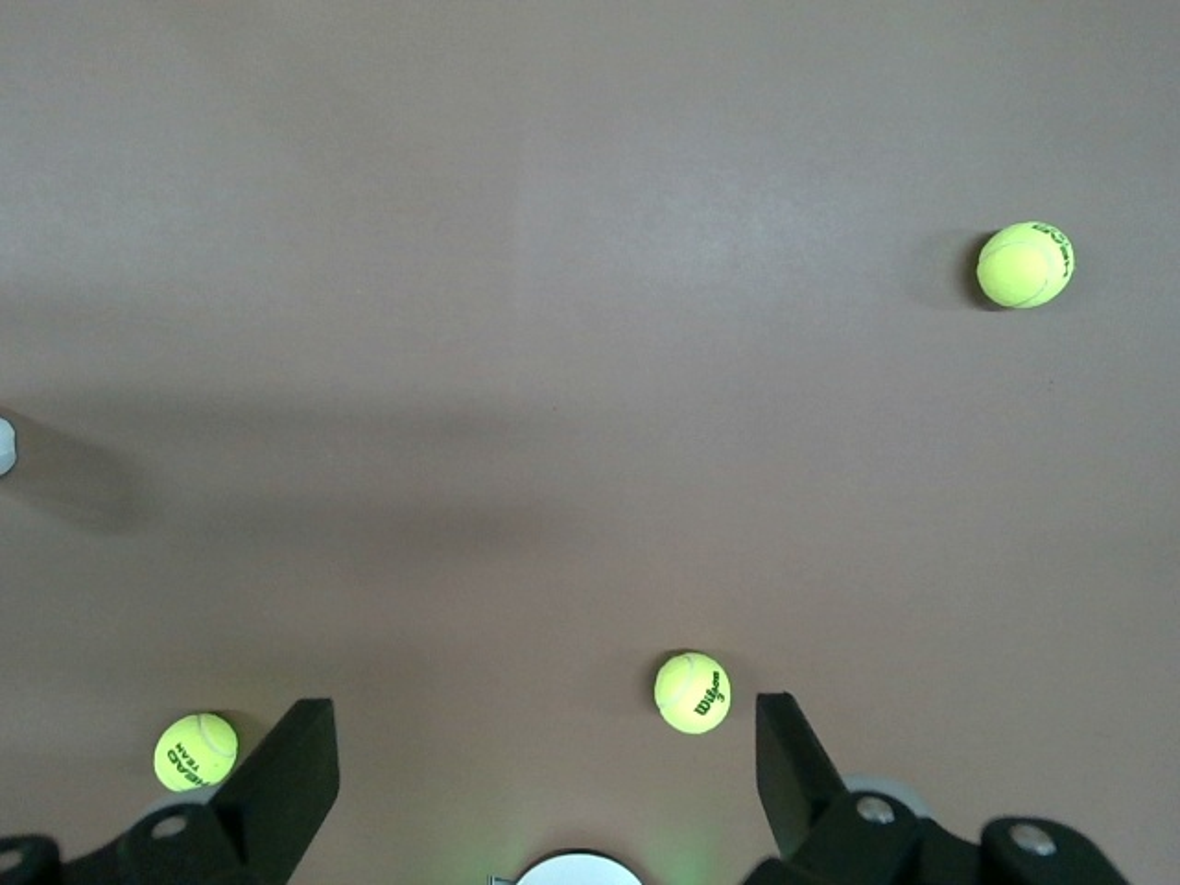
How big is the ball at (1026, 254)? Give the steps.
True size ≈ 6.4 cm
Endpoints: (1026, 224), (1026, 306)
Apparent size = 306 − 224 = 82 px
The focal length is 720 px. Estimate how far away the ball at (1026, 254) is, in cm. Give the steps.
Distance from the camera = focal length × true size / apparent size = 720 × 6.4 / 82 = 56.2 cm
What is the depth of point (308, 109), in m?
0.578
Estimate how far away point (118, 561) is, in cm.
65.8
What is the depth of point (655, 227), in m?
0.595
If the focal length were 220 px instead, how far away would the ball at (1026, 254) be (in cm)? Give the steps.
Distance from the camera = focal length × true size / apparent size = 220 × 6.4 / 82 = 17.2 cm
